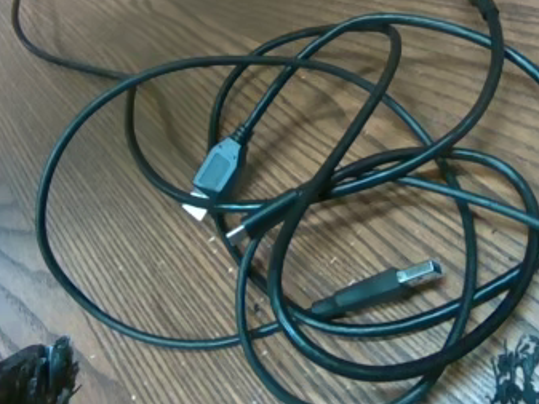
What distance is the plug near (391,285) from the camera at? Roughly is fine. 19 centimeters.
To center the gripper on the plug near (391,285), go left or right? Right.
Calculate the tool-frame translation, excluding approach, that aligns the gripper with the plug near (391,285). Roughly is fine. 3 centimeters to the right, 4 centimeters down.
